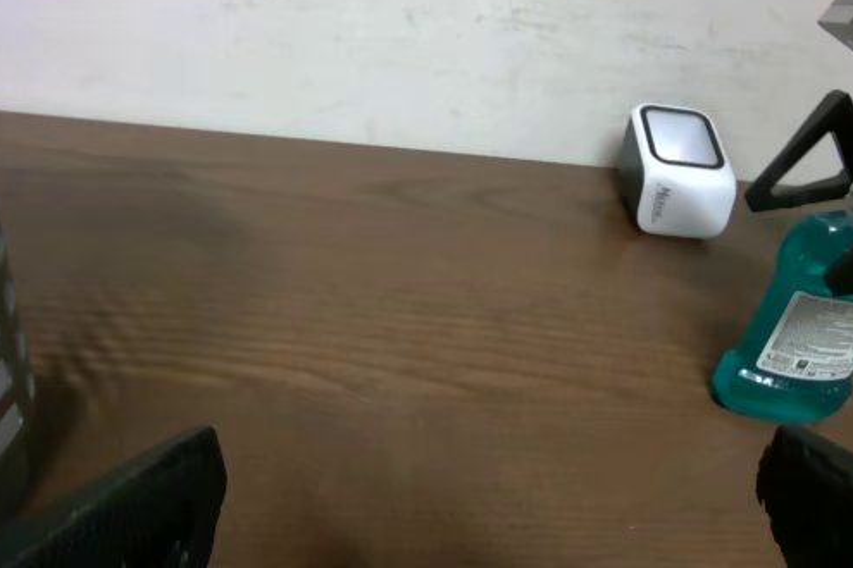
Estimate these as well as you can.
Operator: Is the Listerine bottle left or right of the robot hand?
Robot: right
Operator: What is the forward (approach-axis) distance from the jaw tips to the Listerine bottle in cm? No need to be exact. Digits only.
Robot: 19
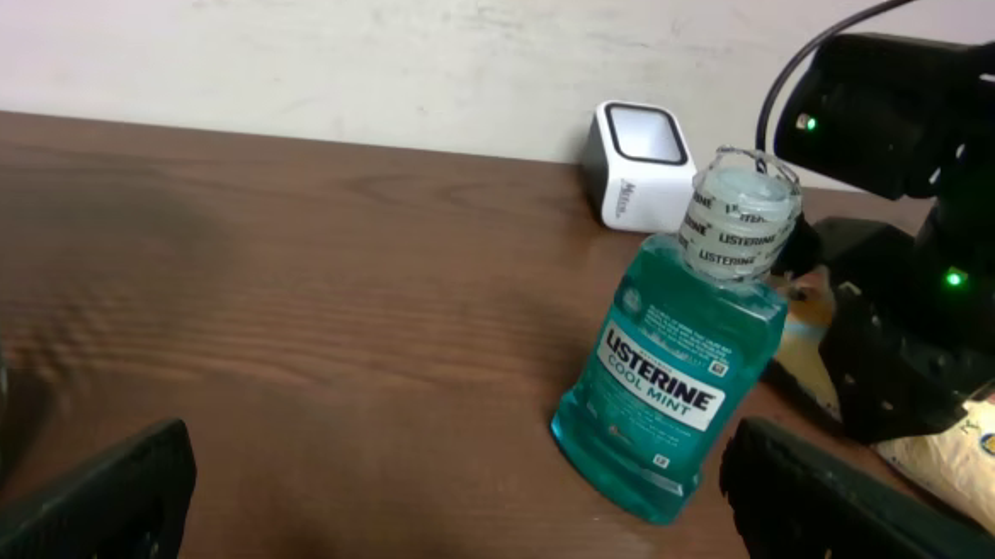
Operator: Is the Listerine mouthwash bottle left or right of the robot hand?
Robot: right
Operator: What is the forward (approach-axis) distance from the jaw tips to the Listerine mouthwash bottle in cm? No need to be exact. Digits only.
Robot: 11
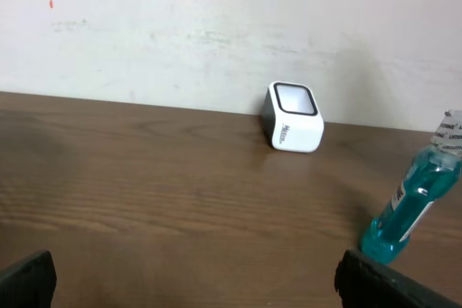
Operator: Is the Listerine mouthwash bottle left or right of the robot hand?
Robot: right
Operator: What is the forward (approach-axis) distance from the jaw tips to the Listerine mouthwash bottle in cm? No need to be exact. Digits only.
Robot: 16
